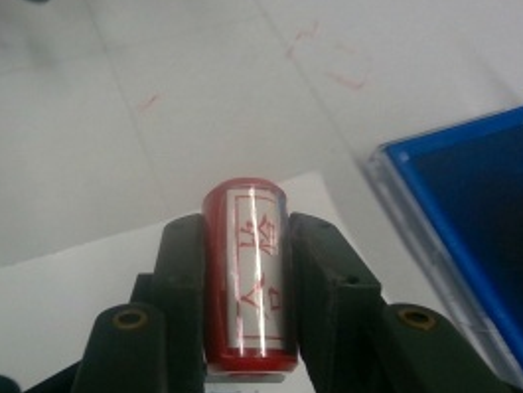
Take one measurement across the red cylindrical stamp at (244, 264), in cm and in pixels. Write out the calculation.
Real span ≈ 4.3 cm
Opposite edges: (239, 178), (252, 373)
Span in pixels = √((252 - 239)² + (373 - 178)²) = 195 px
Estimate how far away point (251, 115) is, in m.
0.209
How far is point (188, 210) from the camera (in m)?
0.185
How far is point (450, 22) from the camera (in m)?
0.248
